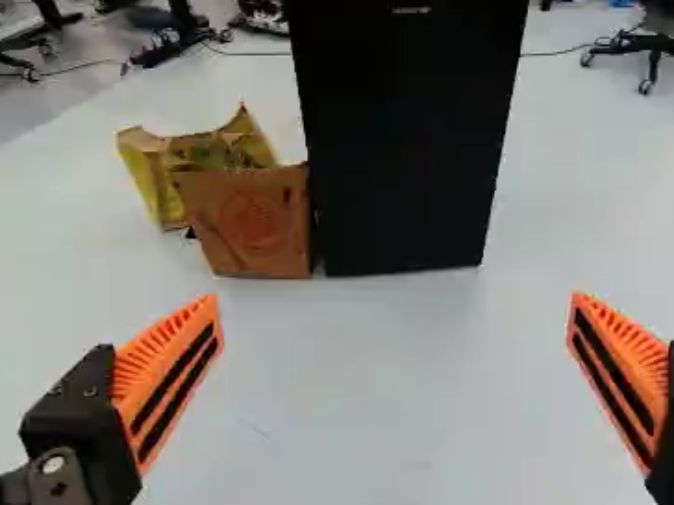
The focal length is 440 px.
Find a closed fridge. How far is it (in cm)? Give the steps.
Location: (399, 128)
Edges: (302, 123), (508, 117)
Span in pixels = √((508 − 302)² + (123 − 117)²) = 206 px
True span ≈ 44.0 cm
Depth = focal length × true span ÷ span in pixels = 440 × 44.0 ÷ 206 = 94.0 cm
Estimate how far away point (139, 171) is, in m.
1.342
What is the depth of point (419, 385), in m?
0.984
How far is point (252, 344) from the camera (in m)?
1.065
